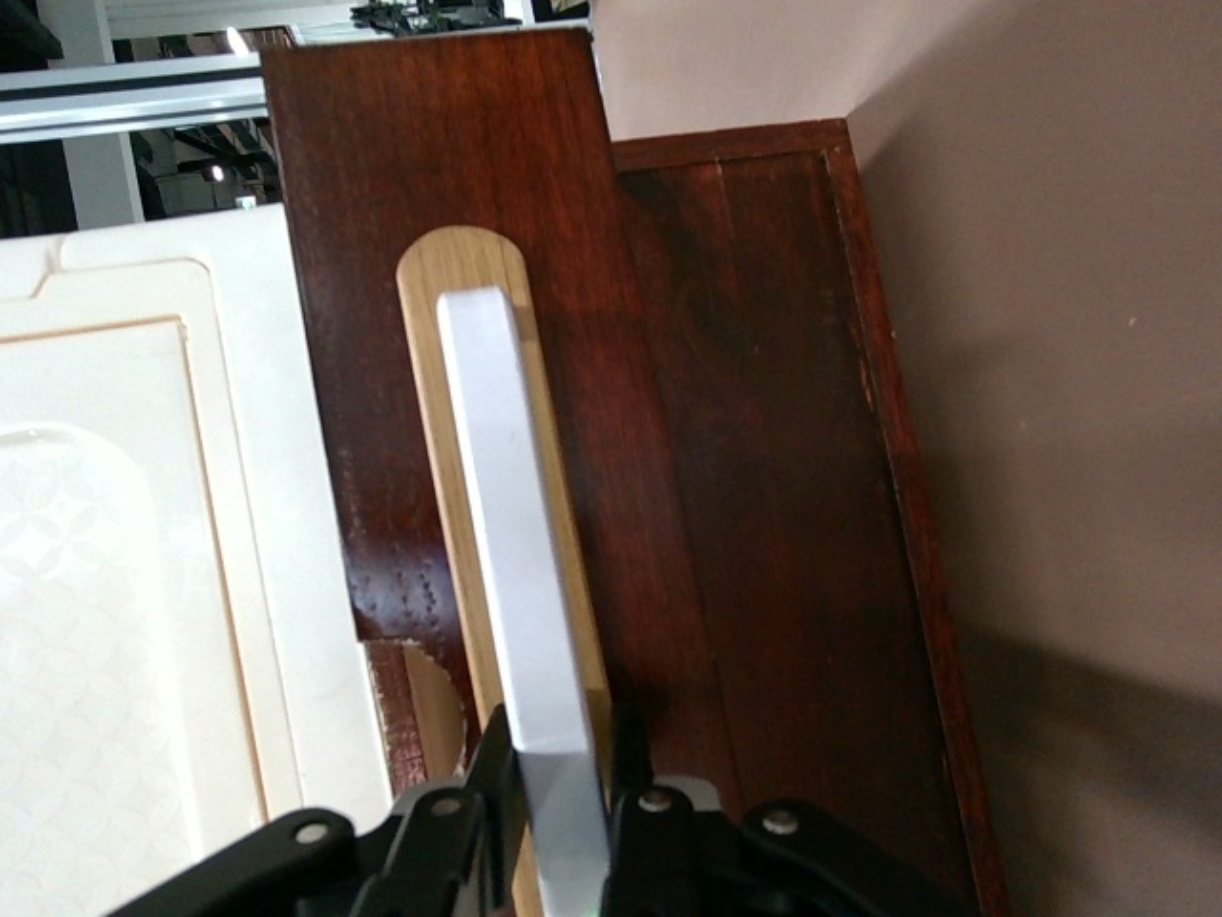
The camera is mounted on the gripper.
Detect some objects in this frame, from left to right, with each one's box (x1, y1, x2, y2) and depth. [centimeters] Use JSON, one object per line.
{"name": "white door", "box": [0, 208, 388, 915], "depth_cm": 24.5}
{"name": "dark brown wooden door", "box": [265, 31, 1004, 915], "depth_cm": 26.4}

